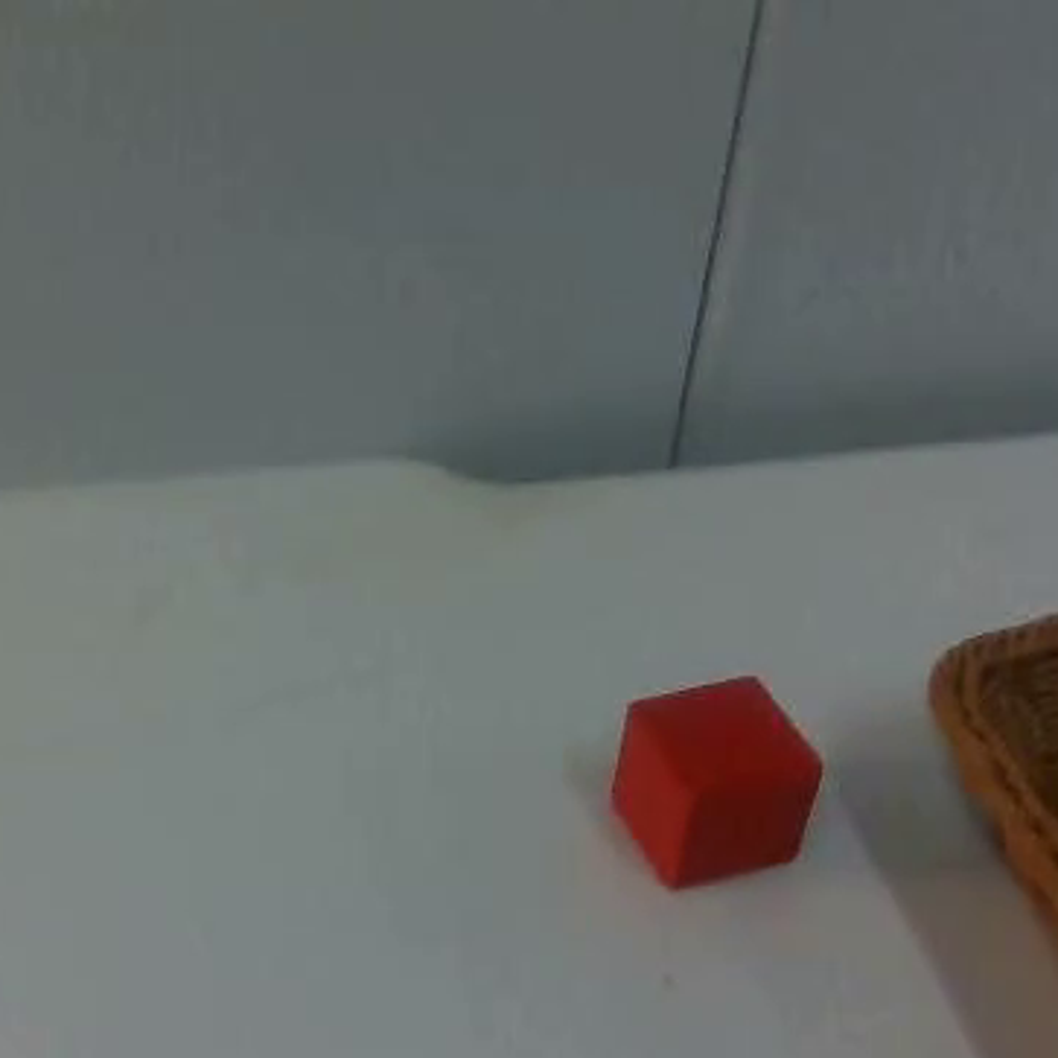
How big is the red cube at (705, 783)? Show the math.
Physical span ≈ 7.5 cm
Endpoints: (612, 807), (821, 754)
Span in pixels = √((821 − 612)² + (807 − 754)²) = 216 px
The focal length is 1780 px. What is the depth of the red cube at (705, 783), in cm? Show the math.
Distance from the camera = focal length × physical span ÷ span in pixels = 1780 × 7.5 ÷ 216 = 61.8 cm
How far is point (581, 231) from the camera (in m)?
0.745
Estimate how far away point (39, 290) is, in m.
0.724
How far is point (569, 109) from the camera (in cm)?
70.7
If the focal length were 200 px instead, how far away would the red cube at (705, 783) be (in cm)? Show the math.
Distance from the camera = focal length × physical span ÷ span in pixels = 200 × 7.5 ÷ 216 = 6.9 cm
